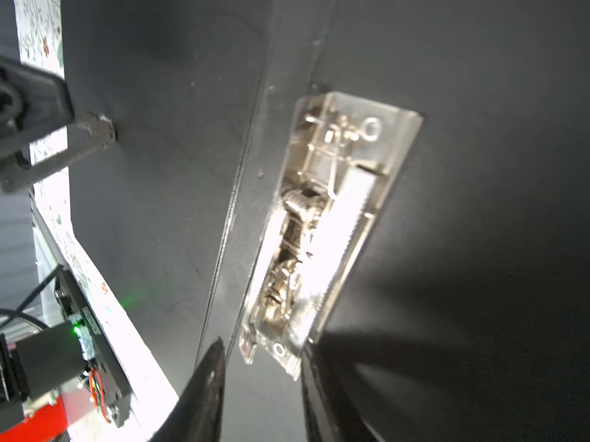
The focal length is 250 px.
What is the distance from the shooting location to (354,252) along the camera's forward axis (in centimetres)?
8.5

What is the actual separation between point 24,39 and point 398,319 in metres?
0.474

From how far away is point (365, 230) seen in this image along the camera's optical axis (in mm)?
82

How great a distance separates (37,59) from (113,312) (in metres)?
0.282

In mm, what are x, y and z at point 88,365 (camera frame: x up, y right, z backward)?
(-160, -244, -268)

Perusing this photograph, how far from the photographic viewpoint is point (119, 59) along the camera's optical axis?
13.8 centimetres

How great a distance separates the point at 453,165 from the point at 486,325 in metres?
0.039

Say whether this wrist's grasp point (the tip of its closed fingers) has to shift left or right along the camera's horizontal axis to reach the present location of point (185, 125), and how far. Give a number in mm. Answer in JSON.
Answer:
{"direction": "left", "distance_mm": 41}

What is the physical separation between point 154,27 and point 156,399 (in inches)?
10.14

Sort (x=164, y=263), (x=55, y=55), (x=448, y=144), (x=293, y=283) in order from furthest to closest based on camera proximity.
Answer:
(x=55, y=55) → (x=164, y=263) → (x=293, y=283) → (x=448, y=144)

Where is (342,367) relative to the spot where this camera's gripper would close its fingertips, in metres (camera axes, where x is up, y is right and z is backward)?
(-0.002, 0.030, -0.002)

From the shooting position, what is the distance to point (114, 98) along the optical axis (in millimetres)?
149

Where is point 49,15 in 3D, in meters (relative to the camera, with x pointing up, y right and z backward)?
(0.183, -0.232, -0.203)

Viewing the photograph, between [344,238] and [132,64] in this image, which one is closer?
[344,238]

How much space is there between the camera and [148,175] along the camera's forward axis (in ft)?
0.466

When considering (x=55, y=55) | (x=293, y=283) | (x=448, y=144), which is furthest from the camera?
(x=55, y=55)

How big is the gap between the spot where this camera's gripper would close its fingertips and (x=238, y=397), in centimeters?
6.2

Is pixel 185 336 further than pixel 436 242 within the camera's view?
Yes

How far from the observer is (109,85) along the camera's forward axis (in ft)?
0.494

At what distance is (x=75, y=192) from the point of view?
0.772ft

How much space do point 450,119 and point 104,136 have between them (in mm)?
190

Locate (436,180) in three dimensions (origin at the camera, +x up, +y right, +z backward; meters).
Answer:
(0.010, 0.036, -0.069)

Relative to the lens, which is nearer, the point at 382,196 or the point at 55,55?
the point at 382,196

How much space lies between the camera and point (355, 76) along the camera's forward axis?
7.4cm

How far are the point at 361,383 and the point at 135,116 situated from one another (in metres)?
0.171

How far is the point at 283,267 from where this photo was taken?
101 mm

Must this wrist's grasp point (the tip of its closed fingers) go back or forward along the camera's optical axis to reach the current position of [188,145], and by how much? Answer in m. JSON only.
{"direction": "forward", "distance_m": 0.022}
